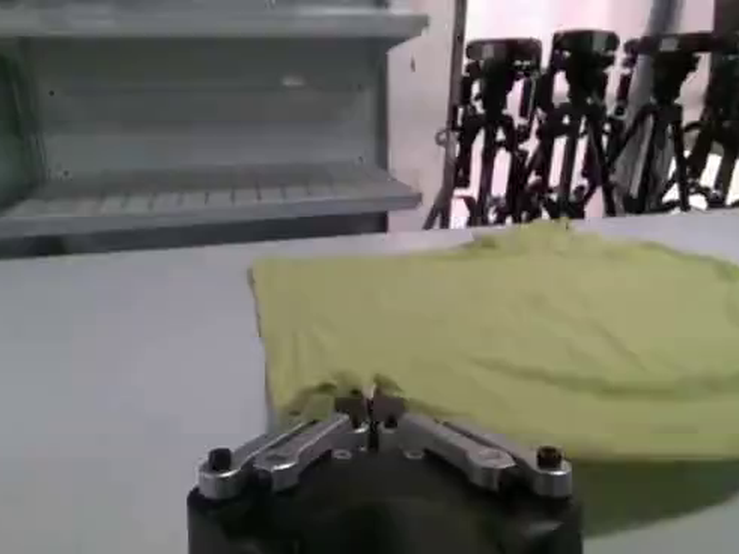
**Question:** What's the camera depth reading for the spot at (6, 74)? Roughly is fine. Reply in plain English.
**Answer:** 1.1 m or so.

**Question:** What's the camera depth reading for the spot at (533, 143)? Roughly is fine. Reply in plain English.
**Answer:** 1.4 m or so.

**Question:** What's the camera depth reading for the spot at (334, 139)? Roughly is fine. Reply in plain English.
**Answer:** 1.4 m or so.

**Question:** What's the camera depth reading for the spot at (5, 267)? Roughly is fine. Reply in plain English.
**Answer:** 0.5 m or so.

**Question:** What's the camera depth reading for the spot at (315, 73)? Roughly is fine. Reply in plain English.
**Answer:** 1.3 m or so.

